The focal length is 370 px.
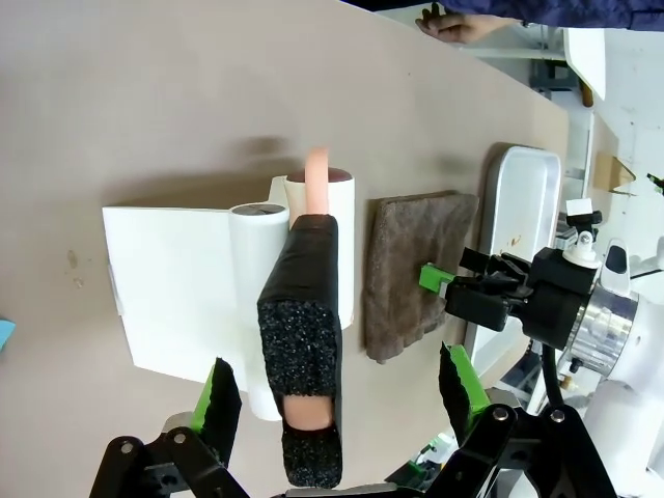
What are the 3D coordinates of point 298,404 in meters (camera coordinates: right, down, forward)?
(-0.012, 0.041, 0.107)

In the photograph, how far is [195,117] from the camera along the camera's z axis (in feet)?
0.66

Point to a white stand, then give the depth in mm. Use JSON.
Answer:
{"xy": [171, 302], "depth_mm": 188}

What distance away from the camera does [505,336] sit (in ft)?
2.22

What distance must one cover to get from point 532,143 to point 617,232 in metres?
3.52

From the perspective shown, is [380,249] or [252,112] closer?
[252,112]

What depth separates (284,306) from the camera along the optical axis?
0.311 feet

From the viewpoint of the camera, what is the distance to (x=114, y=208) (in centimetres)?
17.7

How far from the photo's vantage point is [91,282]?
0.600 feet

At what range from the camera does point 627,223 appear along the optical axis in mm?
2961

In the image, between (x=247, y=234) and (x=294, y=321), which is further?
(x=247, y=234)

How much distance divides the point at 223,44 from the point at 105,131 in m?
0.09

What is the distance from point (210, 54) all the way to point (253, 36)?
0.110ft

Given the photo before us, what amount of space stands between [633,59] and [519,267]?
4108 millimetres

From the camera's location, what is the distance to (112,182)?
178 millimetres

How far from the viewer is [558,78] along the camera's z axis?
2.96m

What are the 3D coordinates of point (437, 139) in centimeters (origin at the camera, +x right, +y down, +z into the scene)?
(10.3, -13.5, 36.9)

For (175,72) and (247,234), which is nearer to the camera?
(247,234)
